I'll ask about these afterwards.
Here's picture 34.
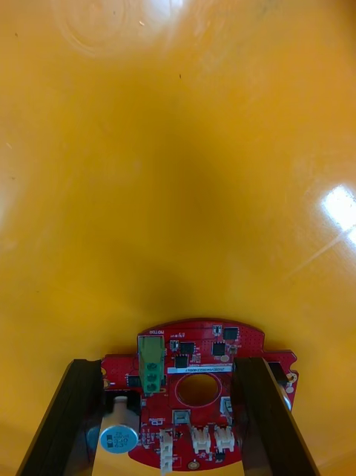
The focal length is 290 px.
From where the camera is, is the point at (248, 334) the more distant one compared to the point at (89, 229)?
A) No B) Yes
B
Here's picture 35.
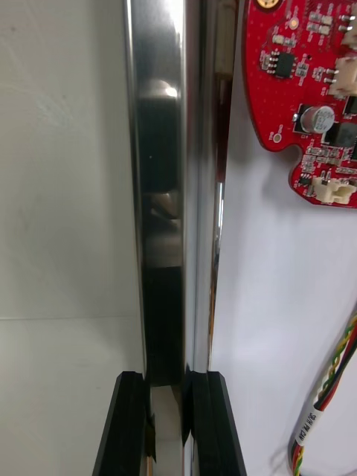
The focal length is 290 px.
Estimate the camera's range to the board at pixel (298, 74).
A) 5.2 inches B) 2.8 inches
B
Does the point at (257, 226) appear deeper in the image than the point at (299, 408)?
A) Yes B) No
B
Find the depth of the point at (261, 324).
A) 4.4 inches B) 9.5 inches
A
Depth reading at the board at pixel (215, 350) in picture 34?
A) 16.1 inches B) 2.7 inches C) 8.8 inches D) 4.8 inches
D
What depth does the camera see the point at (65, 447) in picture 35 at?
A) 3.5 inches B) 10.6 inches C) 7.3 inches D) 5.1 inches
D
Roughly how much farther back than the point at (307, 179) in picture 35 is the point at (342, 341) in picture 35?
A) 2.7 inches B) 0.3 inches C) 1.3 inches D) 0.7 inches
C
